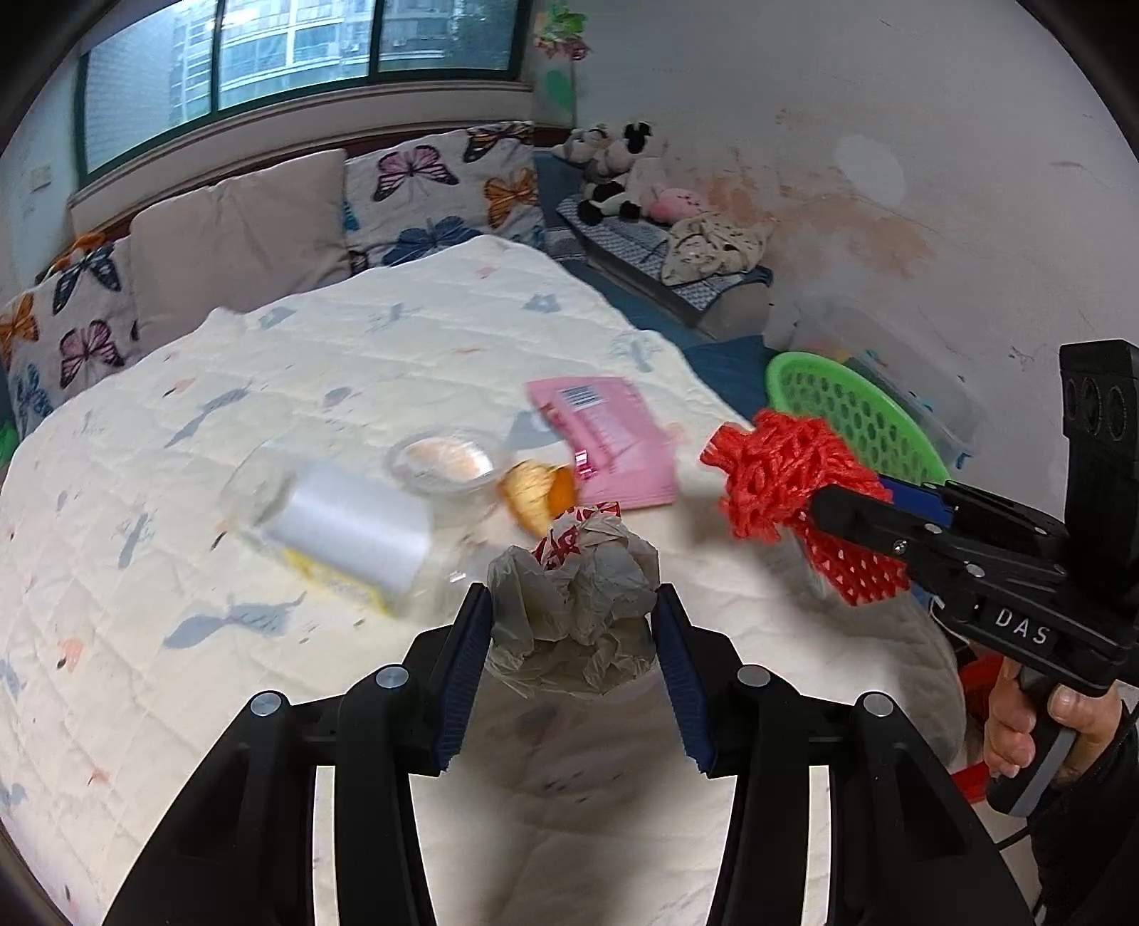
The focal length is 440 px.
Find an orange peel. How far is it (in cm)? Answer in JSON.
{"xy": [538, 492], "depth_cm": 23.6}
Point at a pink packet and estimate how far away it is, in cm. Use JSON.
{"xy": [613, 442], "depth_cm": 24.8}
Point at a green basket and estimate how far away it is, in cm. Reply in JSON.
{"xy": [862, 414], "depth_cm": 45.1}
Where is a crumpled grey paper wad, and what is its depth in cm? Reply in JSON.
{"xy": [574, 613], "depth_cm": 11.4}
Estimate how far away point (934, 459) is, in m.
0.377
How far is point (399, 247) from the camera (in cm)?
90.1
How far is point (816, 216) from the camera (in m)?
0.806
